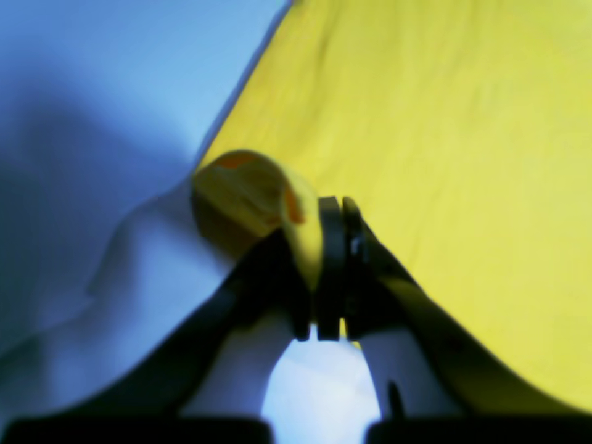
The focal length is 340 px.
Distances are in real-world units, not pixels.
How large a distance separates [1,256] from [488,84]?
12.50 inches

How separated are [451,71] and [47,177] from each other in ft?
0.851

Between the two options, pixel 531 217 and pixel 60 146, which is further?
pixel 531 217

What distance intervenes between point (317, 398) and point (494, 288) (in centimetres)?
14.0

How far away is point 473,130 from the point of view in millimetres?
240

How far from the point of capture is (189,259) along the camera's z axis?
15.7 centimetres

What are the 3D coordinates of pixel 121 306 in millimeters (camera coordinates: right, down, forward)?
(-72, 36, 146)

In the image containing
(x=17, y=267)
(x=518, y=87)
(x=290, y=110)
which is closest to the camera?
(x=17, y=267)

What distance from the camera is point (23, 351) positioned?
13.3 cm

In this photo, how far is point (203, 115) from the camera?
174mm

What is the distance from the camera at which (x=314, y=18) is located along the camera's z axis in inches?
8.33

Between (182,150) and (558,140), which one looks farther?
(558,140)

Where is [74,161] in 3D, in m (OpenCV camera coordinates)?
(-0.095, -0.026, 0.153)

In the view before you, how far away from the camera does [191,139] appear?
0.558 feet

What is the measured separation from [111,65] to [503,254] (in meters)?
0.258

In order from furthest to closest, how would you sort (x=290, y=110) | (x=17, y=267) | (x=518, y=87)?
(x=518, y=87) → (x=290, y=110) → (x=17, y=267)

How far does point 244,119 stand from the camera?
0.181 m

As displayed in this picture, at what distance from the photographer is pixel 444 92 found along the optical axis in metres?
0.238

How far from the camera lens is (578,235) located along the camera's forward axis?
9.99 inches

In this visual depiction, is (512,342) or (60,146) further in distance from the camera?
(512,342)

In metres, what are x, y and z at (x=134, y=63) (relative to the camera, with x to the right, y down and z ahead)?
(-0.078, -0.077, 0.169)

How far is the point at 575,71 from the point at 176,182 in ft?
1.224

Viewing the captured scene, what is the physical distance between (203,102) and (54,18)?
7.3 cm
